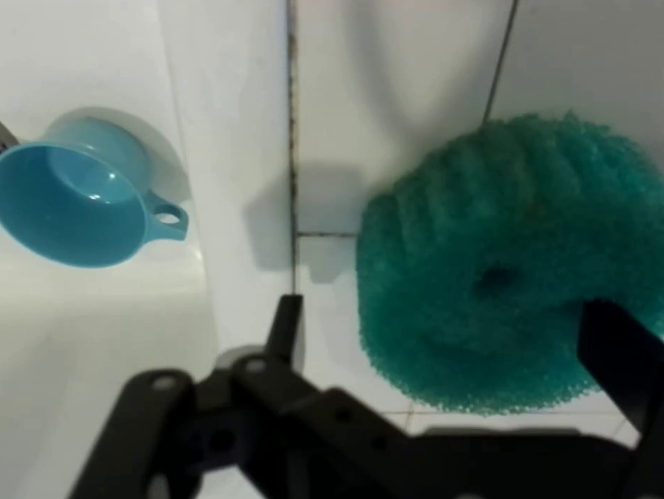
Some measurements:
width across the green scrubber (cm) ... 9.6
